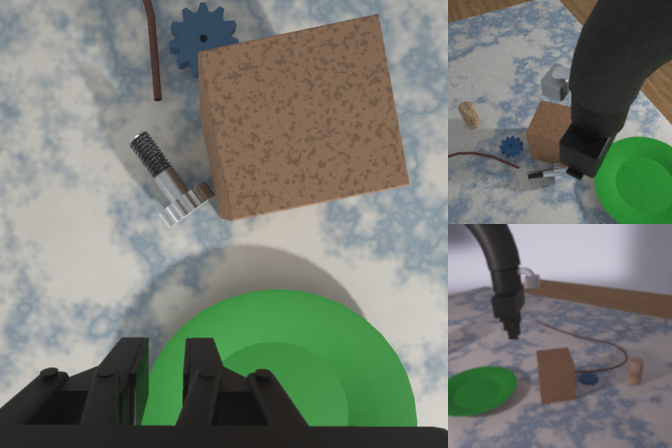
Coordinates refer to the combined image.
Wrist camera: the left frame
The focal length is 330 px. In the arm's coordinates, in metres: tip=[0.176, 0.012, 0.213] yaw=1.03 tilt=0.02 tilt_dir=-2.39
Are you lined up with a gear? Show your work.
Gear: at (199, 32)
Going straight down, the gripper lands at: (184, 290)
Gap right in the picture ~ 0.009 m
Gap up in the picture ~ 0.180 m
Picture right, in the arm's axes = (cos(yaw), sin(yaw)) = (cos(1.03), sin(1.03)) = (0.515, 0.857)
Picture up, in the arm's axes = (-sin(yaw), cos(yaw)) = (-0.857, 0.515)
Move = gap right * picture right + gap up * picture up = 0.009 * (0.515, 0.857) + 0.180 * (-0.857, 0.515) = (-0.150, 0.100) m
New position = tip + move = (0.176, 0.012) + (-0.150, 0.100) = (0.026, 0.112) m
Distance to move = sqrt((-0.150)**2 + 0.100**2) = 0.180 m
Lined up (within 0.02 m)? 0.180 >= 0.02, so no
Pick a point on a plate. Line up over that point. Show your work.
Plate: at (300, 354)
Going straight down, the gripper lands at: (184, 290)
Gap right in the picture ~ 0.085 m
Gap up in the picture ~ -0.044 m
Picture right, in the arm's axes = (cos(yaw), sin(yaw)) = (cos(1.03), sin(1.03)) = (0.515, 0.857)
Picture up, in the arm's axes = (-sin(yaw), cos(yaw)) = (-0.857, 0.515)
Move = gap right * picture right + gap up * picture up = 0.085 * (0.515, 0.857) + (-0.044) * (-0.857, 0.515) = (0.081, 0.050) m
New position = tip + move = (0.176, 0.012) + (0.081, 0.050) = (0.257, 0.062) m
Distance to move = sqrt(0.081**2 + 0.050**2) = 0.095 m
Lined up to begin with (within 0.02 m)? 0.095 >= 0.02, so no
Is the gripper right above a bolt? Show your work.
Bolt: at (169, 181)
Going straight down, the gripper lands at: (184, 290)
Gap right in the picture ~ -0.009 m
Gap up in the picture ~ 0.076 m
Picture right, in the arm's axes = (cos(yaw), sin(yaw)) = (cos(1.03), sin(1.03)) = (0.515, 0.857)
Picture up, in the arm's axes = (-sin(yaw), cos(yaw)) = (-0.857, 0.515)
Move = gap right * picture right + gap up * picture up = -0.009 * (0.515, 0.857) + 0.076 * (-0.857, 0.515) = (-0.070, 0.031) m
New position = tip + move = (0.176, 0.012) + (-0.070, 0.031) = (0.106, 0.043) m
Distance to move = sqrt((-0.070)**2 + 0.031**2) = 0.077 m
Lined up (within 0.02 m)? 0.077 >= 0.02, so no
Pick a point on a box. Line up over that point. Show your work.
Box: at (300, 118)
Going straight down, the gripper lands at: (184, 290)
Gap right in the picture ~ 0.054 m
Gap up in the picture ~ 0.098 m
Picture right, in the arm's axes = (cos(yaw), sin(yaw)) = (cos(1.03), sin(1.03)) = (0.515, 0.857)
Picture up, in the arm's axes = (-sin(yaw), cos(yaw)) = (-0.857, 0.515)
Move = gap right * picture right + gap up * picture up = 0.054 * (0.515, 0.857) + 0.098 * (-0.857, 0.515) = (-0.056, 0.097) m
New position = tip + move = (0.176, 0.012) + (-0.056, 0.097) = (0.120, 0.109) m
Distance to move = sqrt((-0.056)**2 + 0.097**2) = 0.112 m
Lined up to begin with (within 0.02 m)? 0.112 >= 0.02, so no
